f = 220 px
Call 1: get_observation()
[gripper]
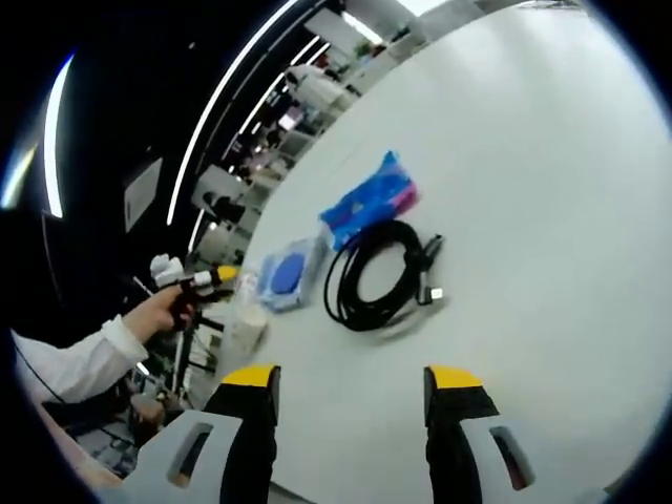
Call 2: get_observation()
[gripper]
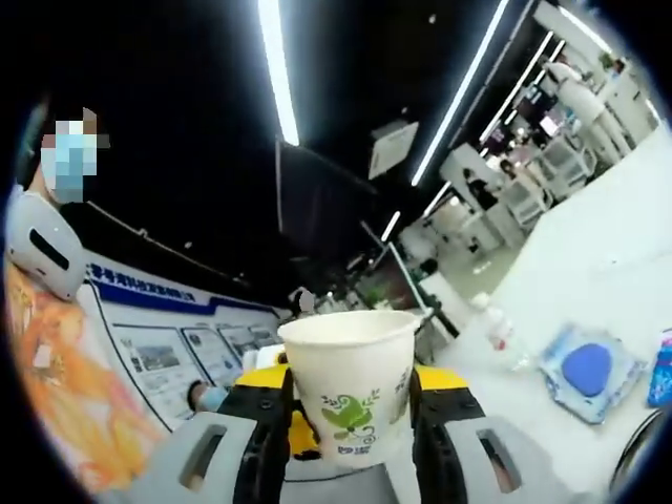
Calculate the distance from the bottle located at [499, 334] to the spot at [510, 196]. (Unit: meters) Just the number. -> 2.782
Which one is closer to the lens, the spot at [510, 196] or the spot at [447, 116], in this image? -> spot at [510, 196]
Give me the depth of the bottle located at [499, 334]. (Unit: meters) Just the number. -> 0.309
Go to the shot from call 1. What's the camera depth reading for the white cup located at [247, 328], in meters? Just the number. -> 0.336
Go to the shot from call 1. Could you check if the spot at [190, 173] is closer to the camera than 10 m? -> yes
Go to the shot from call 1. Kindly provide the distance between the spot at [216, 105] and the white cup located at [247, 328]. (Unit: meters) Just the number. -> 5.361
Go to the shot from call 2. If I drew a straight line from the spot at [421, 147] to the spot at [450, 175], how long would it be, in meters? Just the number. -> 1.234
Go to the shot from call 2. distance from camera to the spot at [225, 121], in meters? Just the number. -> 1.541
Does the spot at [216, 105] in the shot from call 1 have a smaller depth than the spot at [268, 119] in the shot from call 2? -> no
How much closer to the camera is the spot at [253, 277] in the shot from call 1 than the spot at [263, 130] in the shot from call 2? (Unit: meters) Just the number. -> 1.399
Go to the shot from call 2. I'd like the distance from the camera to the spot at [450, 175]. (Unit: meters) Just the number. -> 4.640
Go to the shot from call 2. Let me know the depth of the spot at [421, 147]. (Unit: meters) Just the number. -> 3.926
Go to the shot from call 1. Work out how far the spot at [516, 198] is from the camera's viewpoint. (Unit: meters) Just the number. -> 0.128
